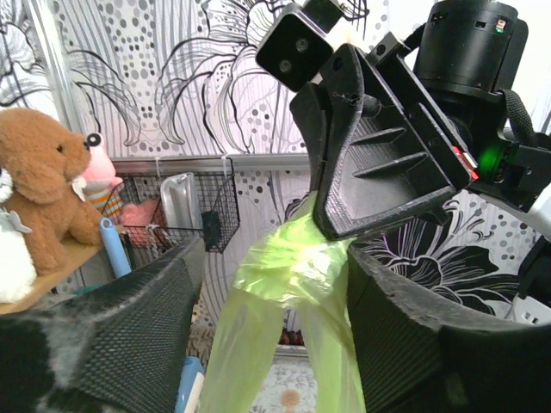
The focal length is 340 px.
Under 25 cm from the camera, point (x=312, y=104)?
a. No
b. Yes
b.

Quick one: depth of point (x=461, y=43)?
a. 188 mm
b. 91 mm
a.

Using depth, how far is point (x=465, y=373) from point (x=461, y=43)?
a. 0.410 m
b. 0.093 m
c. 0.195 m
c.

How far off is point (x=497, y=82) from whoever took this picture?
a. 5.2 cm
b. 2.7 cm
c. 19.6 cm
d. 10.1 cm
c.

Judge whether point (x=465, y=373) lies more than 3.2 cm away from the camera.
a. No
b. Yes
b.

